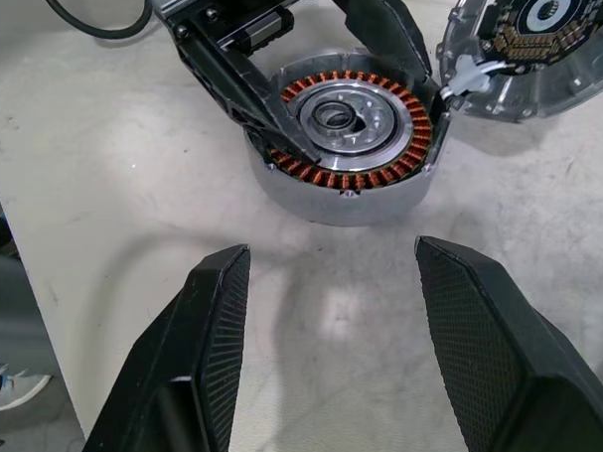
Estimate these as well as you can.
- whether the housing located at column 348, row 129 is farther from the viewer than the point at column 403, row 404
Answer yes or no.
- yes
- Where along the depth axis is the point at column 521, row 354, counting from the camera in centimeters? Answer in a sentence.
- In camera coordinates, the point at column 521, row 354 has a depth of 6.0 cm.
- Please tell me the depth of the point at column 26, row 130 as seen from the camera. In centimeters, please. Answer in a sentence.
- Along the camera's viewing axis, the point at column 26, row 130 is 22.0 cm out.
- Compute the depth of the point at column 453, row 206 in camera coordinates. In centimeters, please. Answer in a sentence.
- In this image, the depth of the point at column 453, row 206 is roughly 18.2 cm.
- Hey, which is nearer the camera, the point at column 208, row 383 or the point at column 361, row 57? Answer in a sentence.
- Looking at the point at column 208, row 383 and the point at column 361, row 57, what sits nearer the lens is the point at column 208, row 383.
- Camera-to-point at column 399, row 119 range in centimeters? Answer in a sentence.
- The z-distance from the camera to the point at column 399, row 119 is 18.0 cm.
